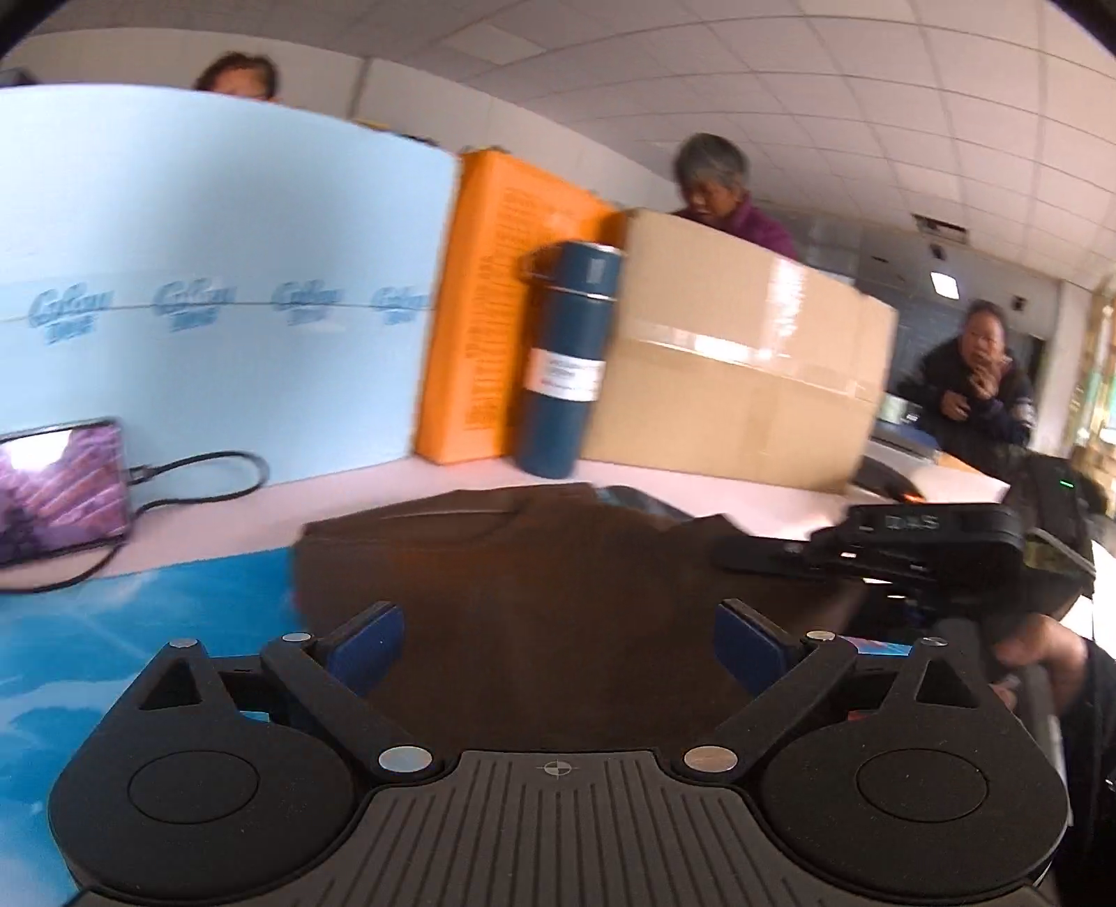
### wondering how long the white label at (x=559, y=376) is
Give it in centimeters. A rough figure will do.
Around 7 centimeters long.

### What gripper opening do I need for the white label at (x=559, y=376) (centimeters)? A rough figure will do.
Looks like 4 centimeters.

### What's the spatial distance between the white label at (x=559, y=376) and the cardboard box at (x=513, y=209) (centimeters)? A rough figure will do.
I'd say 16 centimeters.

